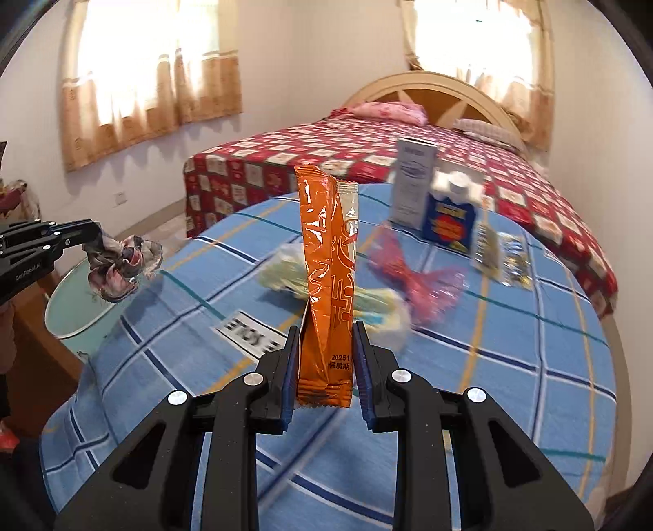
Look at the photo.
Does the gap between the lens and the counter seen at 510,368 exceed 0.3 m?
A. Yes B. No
B
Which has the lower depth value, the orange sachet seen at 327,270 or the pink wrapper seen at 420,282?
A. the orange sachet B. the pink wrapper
A
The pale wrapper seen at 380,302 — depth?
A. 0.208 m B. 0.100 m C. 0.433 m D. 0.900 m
A
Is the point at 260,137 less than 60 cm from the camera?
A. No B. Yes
A
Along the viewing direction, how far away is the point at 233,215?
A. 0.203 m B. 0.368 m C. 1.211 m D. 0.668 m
B
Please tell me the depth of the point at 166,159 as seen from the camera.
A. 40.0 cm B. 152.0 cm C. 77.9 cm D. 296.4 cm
B
